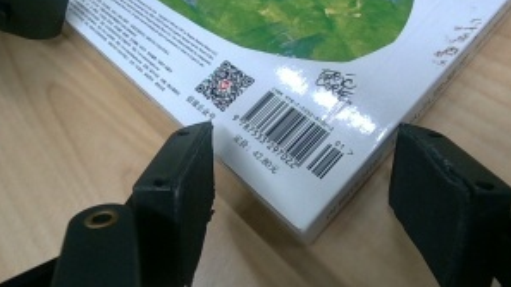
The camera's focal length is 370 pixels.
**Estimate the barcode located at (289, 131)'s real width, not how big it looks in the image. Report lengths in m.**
approx. 0.011 meters

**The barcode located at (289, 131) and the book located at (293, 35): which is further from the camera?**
the book

